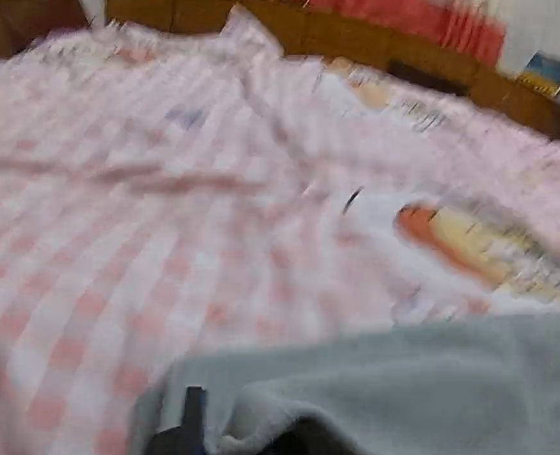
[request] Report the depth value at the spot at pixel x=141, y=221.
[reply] 310 millimeters
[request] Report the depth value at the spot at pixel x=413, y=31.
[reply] 2379 millimeters
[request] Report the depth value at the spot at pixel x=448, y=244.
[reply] 389 millimeters
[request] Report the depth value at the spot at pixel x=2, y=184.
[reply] 286 millimeters
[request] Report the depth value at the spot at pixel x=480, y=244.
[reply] 402 millimeters
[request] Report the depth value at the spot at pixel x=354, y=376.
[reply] 184 millimeters
